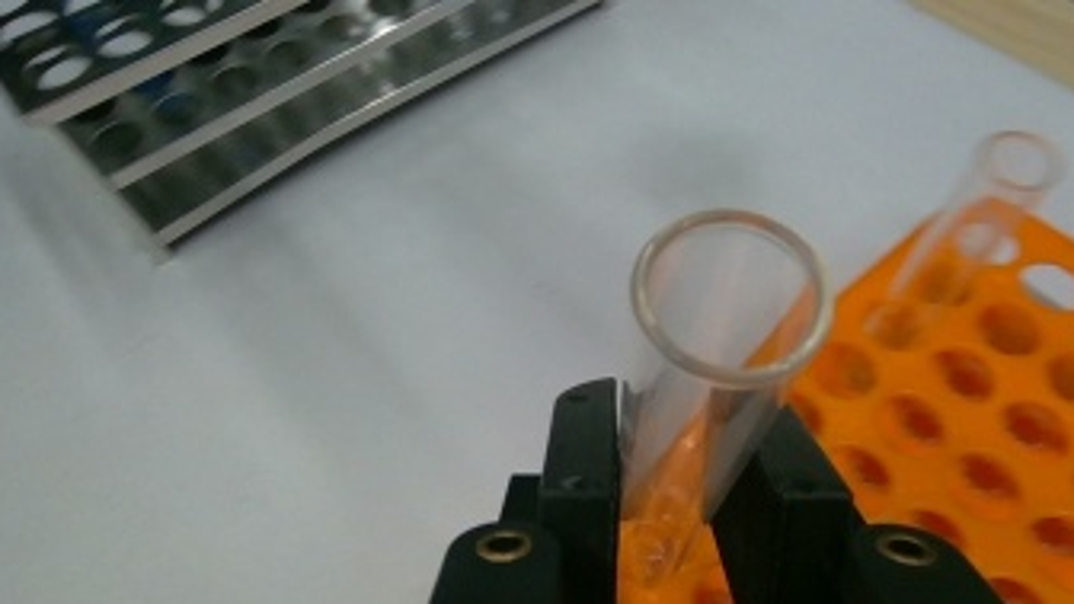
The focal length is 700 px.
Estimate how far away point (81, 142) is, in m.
0.233
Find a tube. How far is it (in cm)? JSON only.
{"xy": [1014, 167], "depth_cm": 14.1}
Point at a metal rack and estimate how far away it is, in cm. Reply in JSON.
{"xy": [196, 91], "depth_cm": 25.9}
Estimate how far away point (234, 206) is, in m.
0.289
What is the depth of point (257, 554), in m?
0.219
